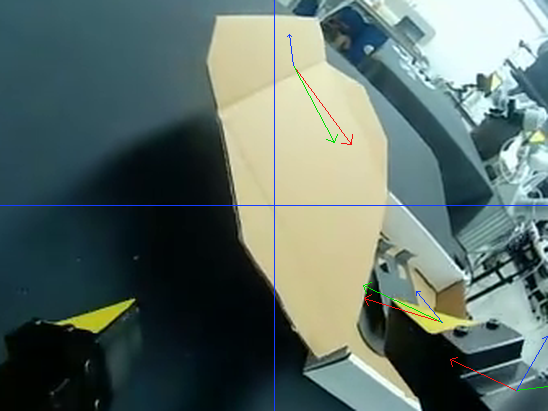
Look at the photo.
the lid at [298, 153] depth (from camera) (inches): 7
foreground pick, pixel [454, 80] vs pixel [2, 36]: pixel [2, 36]
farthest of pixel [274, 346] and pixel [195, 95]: pixel [195, 95]
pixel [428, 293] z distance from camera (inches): 14
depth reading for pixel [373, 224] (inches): 10
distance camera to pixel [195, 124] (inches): 10
